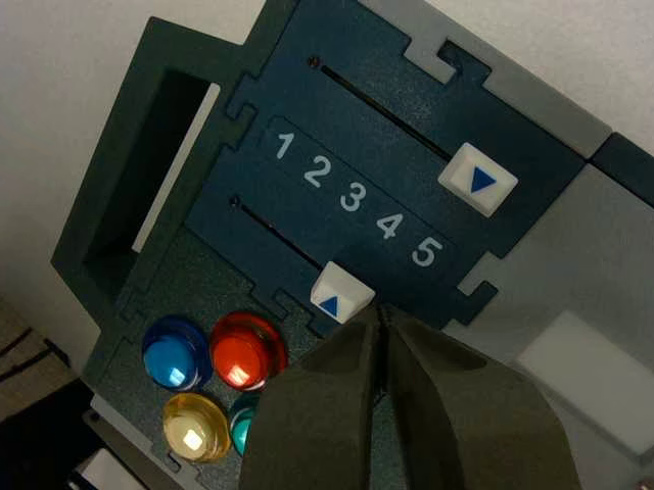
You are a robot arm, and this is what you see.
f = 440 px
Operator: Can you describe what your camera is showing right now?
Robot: I see a board made of interlocking panels, with two white sliders, a row of numbers and some round coloured buttons, and my dark gripper fingers reaching in from the bottom.
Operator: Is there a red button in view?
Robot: Yes, there is.
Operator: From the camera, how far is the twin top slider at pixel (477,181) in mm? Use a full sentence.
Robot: The depth at the twin top slider at pixel (477,181) is 116 mm.
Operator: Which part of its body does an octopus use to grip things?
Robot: An octopus grips things with the suckers on its arms.
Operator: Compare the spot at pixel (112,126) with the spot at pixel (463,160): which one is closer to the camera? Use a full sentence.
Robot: Between the spot at pixel (463,160) and the spot at pixel (112,126), the nearer to the camera turns out to be the spot at pixel (463,160).
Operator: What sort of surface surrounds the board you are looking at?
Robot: The board is surrounded mostly by a plain, pale surface.
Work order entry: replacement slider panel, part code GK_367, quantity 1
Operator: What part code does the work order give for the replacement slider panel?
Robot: GK_367
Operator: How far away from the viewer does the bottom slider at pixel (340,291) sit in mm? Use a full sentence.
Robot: The z-distance from the camera to the bottom slider at pixel (340,291) is 142 mm.
